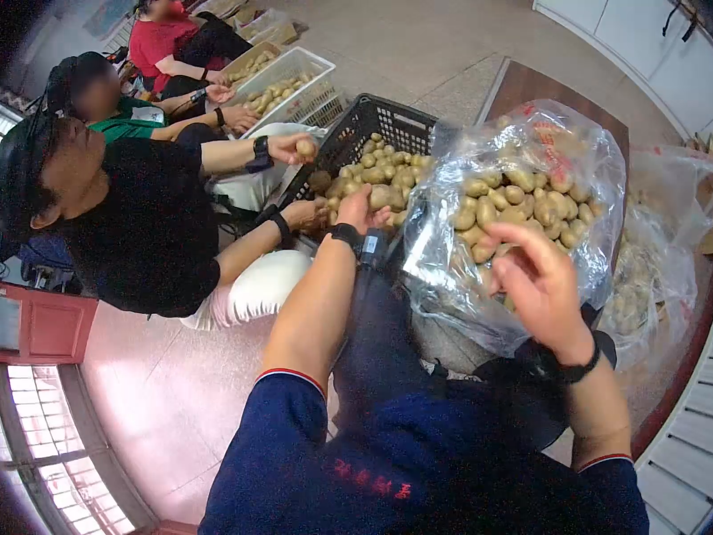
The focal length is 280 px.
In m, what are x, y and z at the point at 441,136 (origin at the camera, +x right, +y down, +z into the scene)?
(0.202, -0.318, 0.587)

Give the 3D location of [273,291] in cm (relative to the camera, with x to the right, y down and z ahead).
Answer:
(-15.9, 4.6, 50.6)

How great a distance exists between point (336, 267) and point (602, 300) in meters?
0.59

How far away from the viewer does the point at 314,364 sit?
328mm

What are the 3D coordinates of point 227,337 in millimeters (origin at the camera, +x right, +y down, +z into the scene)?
(-535, 286, 1017)

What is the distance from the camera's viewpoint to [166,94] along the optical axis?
0.97 meters

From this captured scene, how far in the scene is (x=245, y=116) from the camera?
81.3 cm

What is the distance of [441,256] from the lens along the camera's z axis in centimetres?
55.5

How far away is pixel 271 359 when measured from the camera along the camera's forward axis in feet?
1.07

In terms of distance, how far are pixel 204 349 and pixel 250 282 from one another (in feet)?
2.49

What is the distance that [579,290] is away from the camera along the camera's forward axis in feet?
1.43

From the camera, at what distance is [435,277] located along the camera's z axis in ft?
1.78

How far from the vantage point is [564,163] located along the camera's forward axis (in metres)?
0.46

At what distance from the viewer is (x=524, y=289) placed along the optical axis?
0.21 m

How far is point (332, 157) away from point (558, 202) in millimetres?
663
